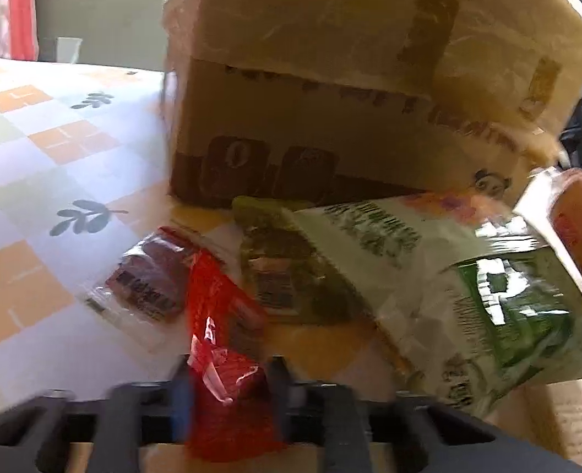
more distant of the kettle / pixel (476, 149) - not in the image
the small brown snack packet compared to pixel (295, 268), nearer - the small brown snack packet
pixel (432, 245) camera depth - 158 mm
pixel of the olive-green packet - (282, 259)
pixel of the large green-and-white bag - (485, 298)
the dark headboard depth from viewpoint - no dark headboard visible
